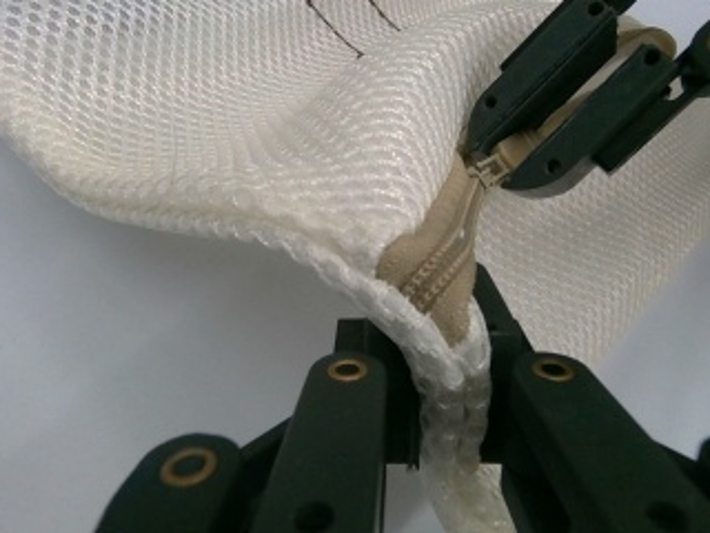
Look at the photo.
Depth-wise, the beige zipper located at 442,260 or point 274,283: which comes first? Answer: the beige zipper located at 442,260
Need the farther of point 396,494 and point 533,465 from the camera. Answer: point 396,494
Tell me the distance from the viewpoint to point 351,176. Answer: 8.6 centimeters
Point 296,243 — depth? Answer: 8.0 centimeters
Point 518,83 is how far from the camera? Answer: 9.2 centimeters
